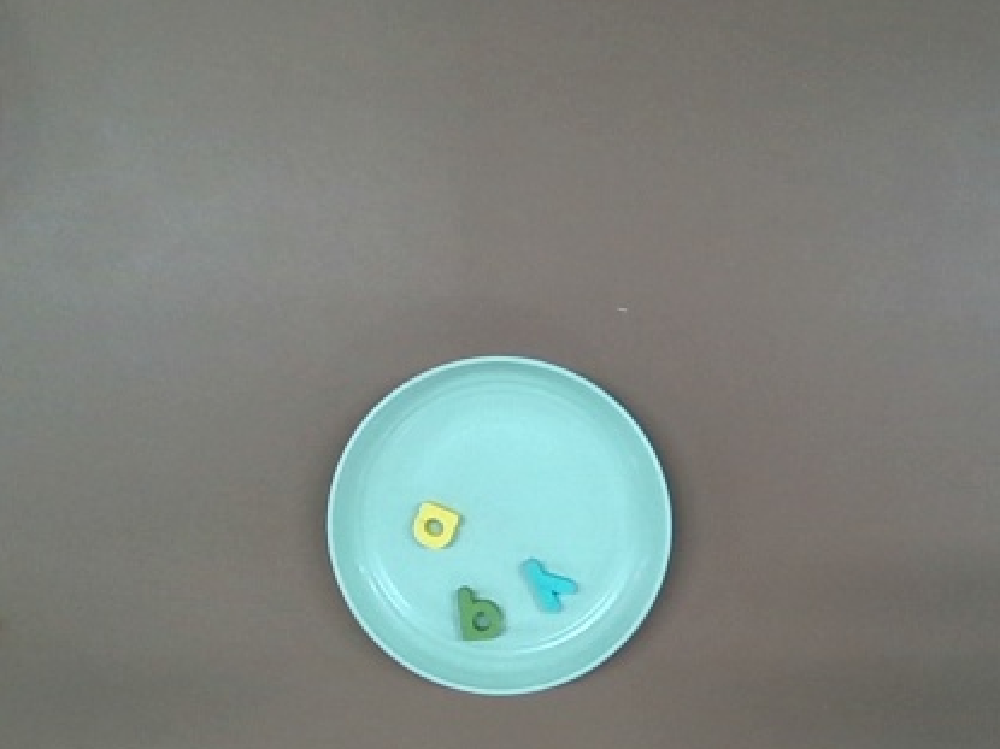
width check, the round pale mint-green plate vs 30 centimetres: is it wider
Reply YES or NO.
NO

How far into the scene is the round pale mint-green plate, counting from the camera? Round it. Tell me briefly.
55 centimetres from the camera.

